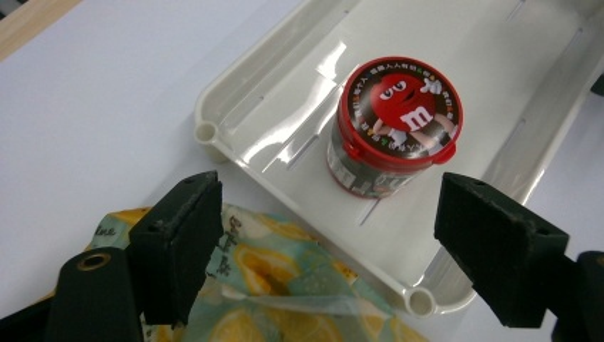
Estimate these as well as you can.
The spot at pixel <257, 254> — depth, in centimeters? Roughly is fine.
Its depth is about 14 cm.
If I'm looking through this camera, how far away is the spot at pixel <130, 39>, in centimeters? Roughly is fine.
It's about 27 cm away.
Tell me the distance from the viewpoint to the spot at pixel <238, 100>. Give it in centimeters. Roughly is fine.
Estimated at 25 cm.
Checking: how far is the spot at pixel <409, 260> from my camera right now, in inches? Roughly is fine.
The spot at pixel <409, 260> sits about 8 in away.
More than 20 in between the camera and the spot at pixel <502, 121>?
no
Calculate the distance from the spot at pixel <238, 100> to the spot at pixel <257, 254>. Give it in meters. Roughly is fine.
I get 0.15 m.
